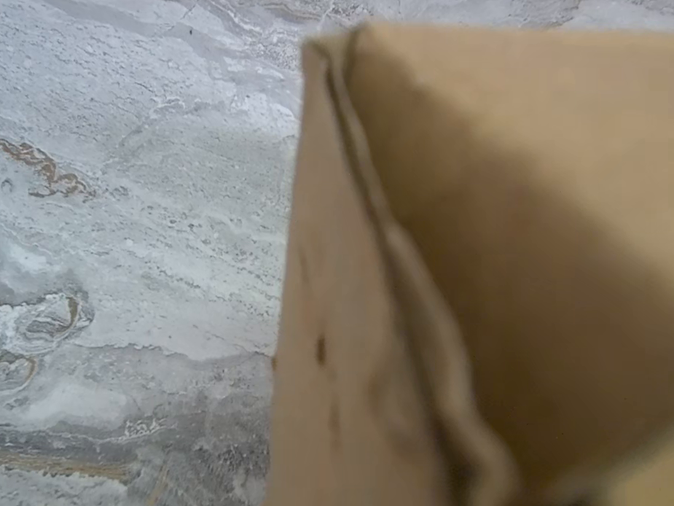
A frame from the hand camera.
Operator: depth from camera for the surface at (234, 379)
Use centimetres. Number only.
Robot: 18.3
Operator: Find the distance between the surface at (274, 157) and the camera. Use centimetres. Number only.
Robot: 24.9
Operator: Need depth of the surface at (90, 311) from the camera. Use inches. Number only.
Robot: 7.2
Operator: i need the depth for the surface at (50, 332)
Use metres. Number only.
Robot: 0.176
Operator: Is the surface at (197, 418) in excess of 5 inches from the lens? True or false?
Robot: True.
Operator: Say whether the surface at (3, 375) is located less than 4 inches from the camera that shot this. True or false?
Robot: False.
